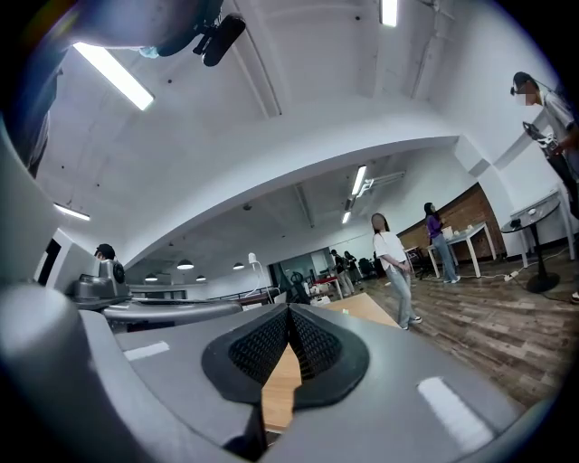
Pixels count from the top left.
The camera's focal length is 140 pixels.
> So how far away from us is point <289, 127> in this picture?
1.6 metres
> Say the depth of the table at <367, 307>.
0.8 metres
